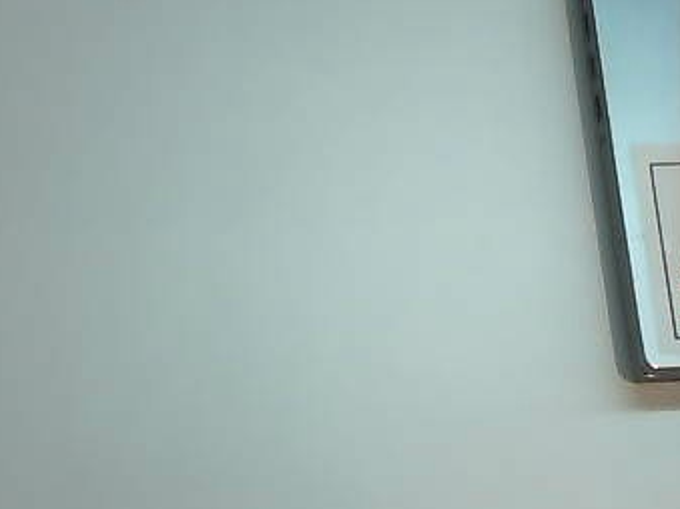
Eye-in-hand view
> I'd like the distance from the camera to the spot at pixel <109, 223>. Report lengths in m. Round it.
Approximately 0.39m
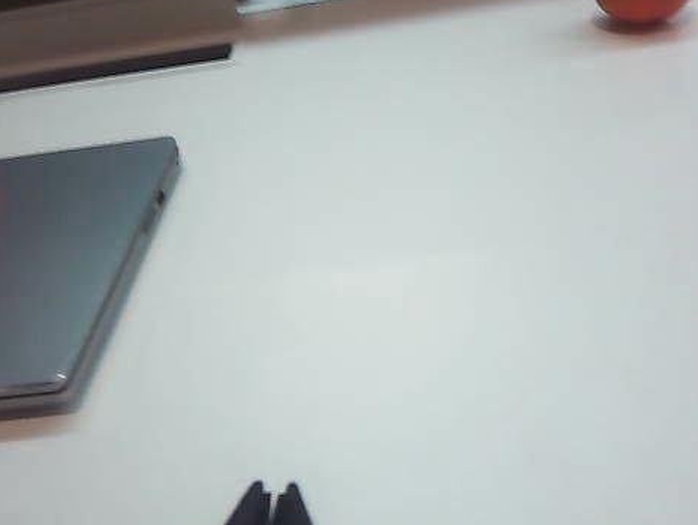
> I'd like the distance from the camera to the spot at pixel <475, 417>. Report lengths in m. Round it.
Approximately 0.26m
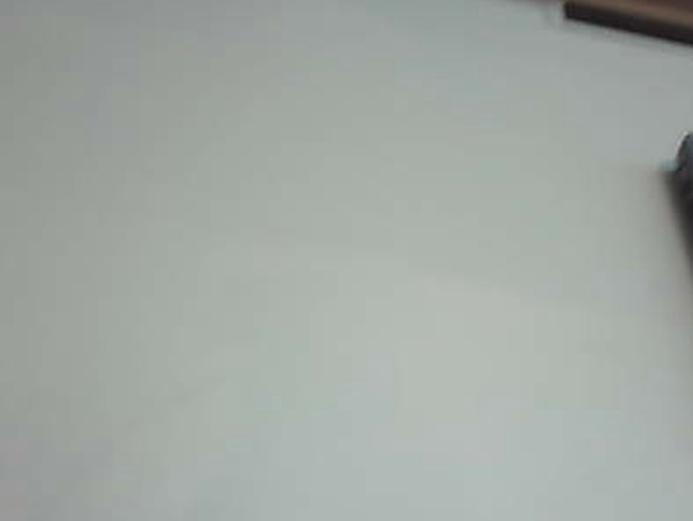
> I'd like the distance from the camera to the spot at pixel <400, 189>. Report lengths in m. Round it.
Approximately 0.39m
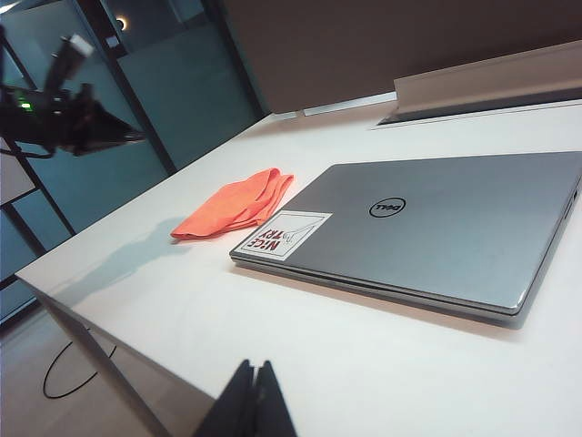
> I'd like the distance from the camera to the spot at pixel <246, 139>. Report lengths in m. Round it.
Approximately 1.08m
